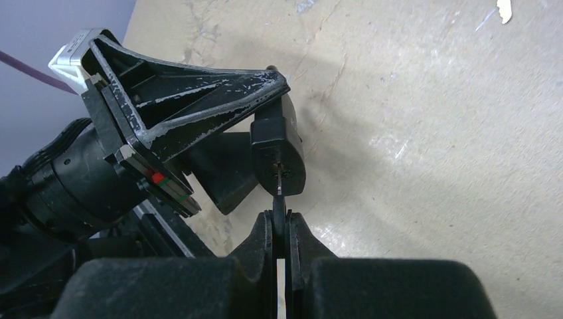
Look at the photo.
Ranking the point at (528, 182) and the point at (6, 120) by distance from the camera, which comes out farther? Answer: The point at (6, 120).
Ranking the point at (543, 195) and the point at (418, 64) by distance from the camera, which comes out farther? Answer: The point at (418, 64).
Ranking the point at (287, 129) and the point at (347, 157) by distance from the camera, which comes out farther? Answer: The point at (347, 157).
Estimate the distance that separates the point at (6, 120) and the point at (23, 86). Answer: 5.8 centimetres.
The point at (23, 86) — depth? Answer: 41.0 centimetres.
How far is the point at (528, 182) from the point at (543, 195)? Answer: 0.9 centimetres.
If I drew a straight line from the point at (347, 157) to the point at (418, 64), how long would it be? Answer: 7.9 centimetres.
